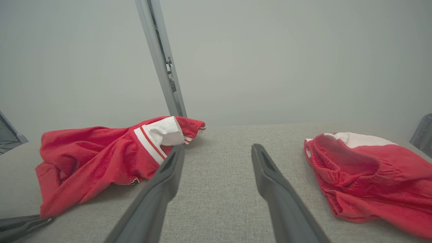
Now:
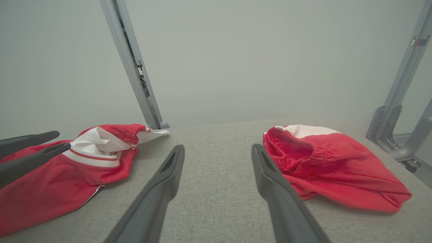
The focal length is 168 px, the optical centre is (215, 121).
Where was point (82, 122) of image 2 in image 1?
[111, 116]
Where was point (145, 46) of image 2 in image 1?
[175, 43]
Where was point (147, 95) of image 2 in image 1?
[173, 90]
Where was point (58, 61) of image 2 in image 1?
[92, 56]
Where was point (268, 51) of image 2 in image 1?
[304, 49]
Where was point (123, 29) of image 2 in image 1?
[155, 27]
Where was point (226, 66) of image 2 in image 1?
[257, 64]
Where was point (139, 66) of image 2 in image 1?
[168, 63]
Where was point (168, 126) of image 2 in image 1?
hidden
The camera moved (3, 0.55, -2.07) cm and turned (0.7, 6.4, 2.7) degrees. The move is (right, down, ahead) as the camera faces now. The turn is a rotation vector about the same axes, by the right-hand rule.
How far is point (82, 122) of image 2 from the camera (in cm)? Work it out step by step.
Same point in image 1: (111, 116)
Lens distortion: small
With the camera's turn undone = (111, 116) rotated by (-0.7, -6.4, -2.7) degrees = (83, 124)
Shift in y = 124 − 122 = 2 px, too small to triangulate
Depth by eye ≈ 72.5 cm
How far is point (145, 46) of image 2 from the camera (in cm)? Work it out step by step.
Same point in image 1: (175, 43)
Lens distortion: small
With the camera's turn undone = (175, 43) rotated by (-0.7, -6.4, -2.7) degrees = (151, 45)
Shift in x = 151 − 145 = 6 px, too small to triangulate
Depth by eye ≈ 58.6 cm
